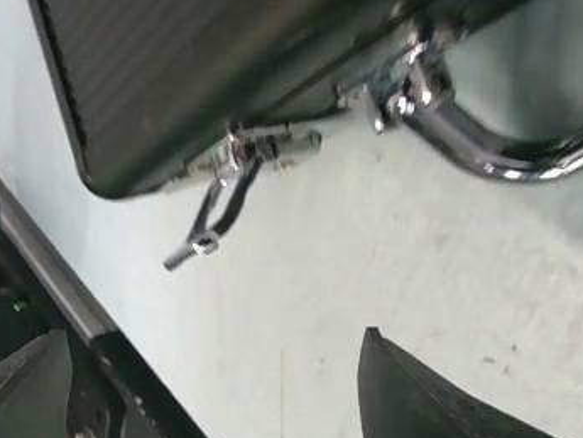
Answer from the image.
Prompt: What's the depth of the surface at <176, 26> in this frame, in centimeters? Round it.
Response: 16 cm

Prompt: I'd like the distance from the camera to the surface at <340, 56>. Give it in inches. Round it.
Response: 6 in

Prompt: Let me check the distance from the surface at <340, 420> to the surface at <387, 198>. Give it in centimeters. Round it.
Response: 8 cm

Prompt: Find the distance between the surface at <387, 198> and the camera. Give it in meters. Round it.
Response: 0.21 m

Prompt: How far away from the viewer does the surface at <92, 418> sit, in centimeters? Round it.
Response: 38 cm

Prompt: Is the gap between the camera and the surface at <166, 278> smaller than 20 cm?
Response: no

